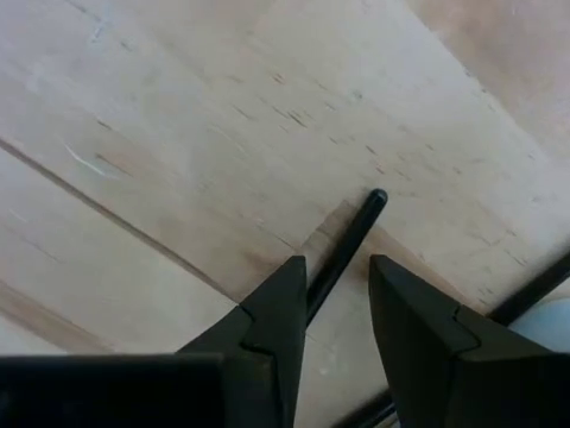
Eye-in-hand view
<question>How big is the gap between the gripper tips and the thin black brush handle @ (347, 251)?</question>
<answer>0.8cm.</answer>
